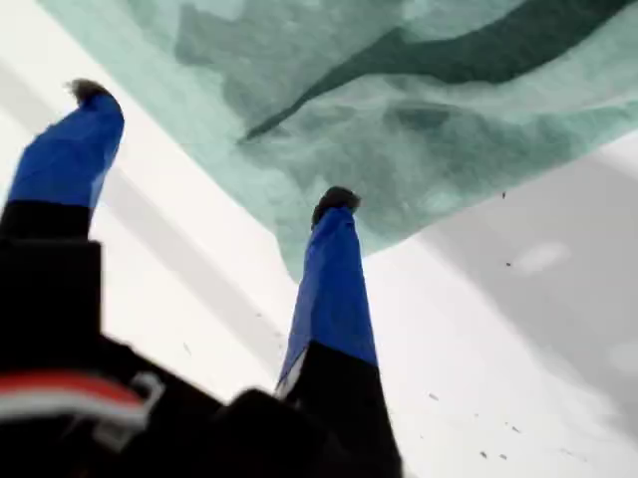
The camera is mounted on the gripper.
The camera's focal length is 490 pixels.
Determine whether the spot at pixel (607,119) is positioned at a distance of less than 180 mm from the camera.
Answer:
Yes.
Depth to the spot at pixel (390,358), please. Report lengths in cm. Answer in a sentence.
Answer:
Relative to the camera, the spot at pixel (390,358) sits at a depth of 21.1 cm.
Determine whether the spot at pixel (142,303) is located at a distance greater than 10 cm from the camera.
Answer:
Yes.
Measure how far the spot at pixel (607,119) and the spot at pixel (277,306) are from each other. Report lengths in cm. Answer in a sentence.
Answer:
A string stretched from the spot at pixel (607,119) to the spot at pixel (277,306) would measure 16.1 cm.
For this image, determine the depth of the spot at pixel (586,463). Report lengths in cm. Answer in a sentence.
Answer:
From the lens, the spot at pixel (586,463) is about 20.1 cm away.
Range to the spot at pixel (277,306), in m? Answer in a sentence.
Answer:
The range from the camera to the spot at pixel (277,306) is 0.240 m.
